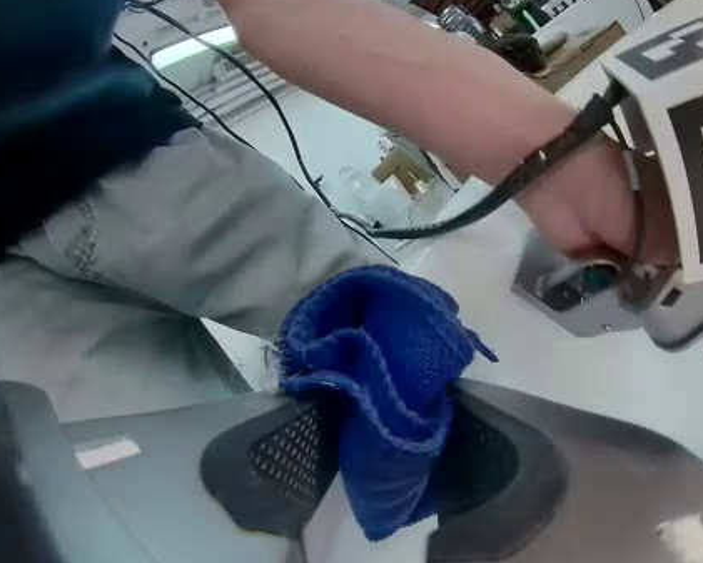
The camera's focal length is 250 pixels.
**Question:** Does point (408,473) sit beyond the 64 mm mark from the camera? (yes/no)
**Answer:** Yes

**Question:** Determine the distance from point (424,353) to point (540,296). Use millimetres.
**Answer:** Roughly 94 mm

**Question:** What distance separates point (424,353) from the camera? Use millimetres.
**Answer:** Roughly 81 mm

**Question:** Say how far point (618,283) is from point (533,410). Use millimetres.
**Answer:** Roughly 80 mm

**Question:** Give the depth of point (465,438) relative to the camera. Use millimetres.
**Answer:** Roughly 75 mm

